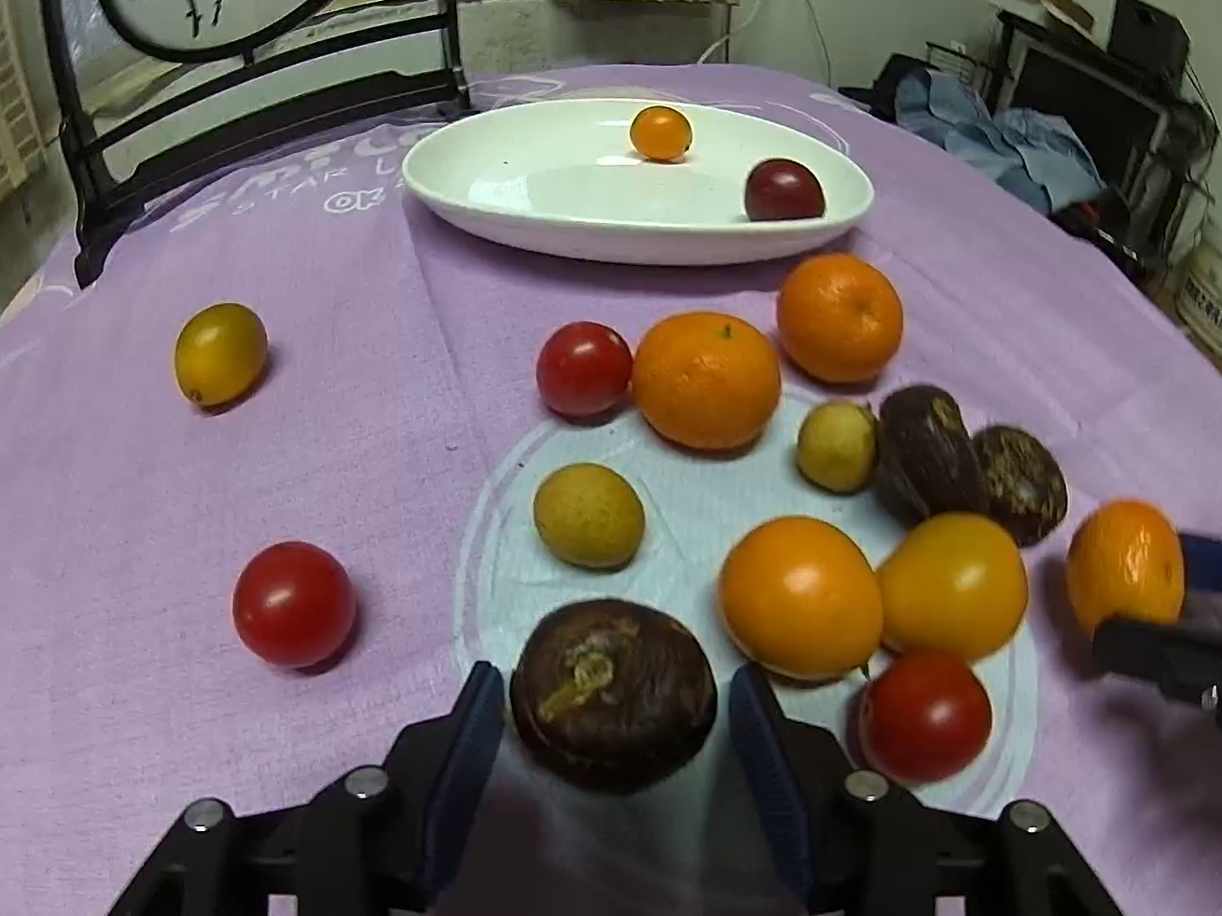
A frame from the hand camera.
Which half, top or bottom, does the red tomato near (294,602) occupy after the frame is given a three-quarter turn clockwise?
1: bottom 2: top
1: bottom
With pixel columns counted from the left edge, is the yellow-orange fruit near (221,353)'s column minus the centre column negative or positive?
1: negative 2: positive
1: negative
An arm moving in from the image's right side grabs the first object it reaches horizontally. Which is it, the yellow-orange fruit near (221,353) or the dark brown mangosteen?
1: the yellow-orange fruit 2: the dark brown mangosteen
2: the dark brown mangosteen
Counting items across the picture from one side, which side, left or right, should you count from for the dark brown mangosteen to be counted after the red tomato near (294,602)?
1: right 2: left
2: left
